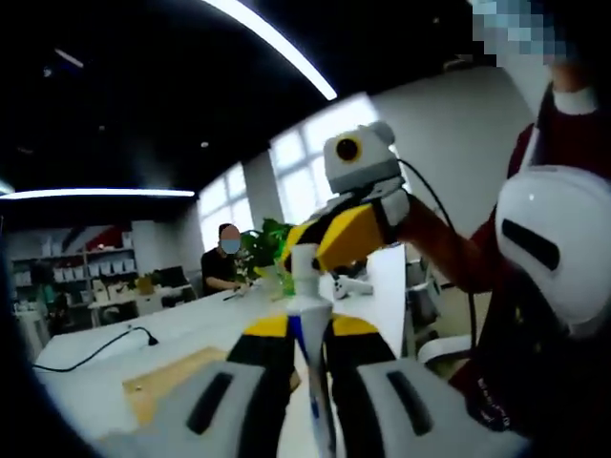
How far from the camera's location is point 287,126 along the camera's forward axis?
112.59 inches

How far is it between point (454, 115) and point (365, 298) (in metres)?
2.47

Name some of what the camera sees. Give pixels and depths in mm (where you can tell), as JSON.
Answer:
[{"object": "white toothpaste tube", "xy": [313, 378]}, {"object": "small brown board", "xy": [162, 386]}, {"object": "black cable", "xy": [153, 341]}, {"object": "maroon sleeve", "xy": [450, 253]}, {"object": "white table", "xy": [191, 328], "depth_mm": 511}]

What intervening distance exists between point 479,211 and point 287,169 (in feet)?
8.66

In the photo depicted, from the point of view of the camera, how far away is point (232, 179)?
11.485 feet

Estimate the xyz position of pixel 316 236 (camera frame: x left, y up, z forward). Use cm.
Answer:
(-0.3, -0.6, 13.6)

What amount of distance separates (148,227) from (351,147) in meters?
5.67

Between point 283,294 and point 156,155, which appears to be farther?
point 156,155

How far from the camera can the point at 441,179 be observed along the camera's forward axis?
6.079 ft

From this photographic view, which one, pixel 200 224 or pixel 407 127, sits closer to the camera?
pixel 407 127

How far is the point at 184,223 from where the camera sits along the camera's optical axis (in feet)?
14.73

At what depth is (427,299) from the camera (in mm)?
730

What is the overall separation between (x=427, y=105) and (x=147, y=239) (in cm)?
621.4

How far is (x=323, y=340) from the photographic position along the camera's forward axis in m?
0.09

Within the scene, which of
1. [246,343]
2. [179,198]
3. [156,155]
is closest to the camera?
[246,343]

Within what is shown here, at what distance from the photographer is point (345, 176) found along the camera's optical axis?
198mm

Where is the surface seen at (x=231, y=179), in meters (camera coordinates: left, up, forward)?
(1.517, 0.896, 3.511)

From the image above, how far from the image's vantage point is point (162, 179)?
327.8 cm
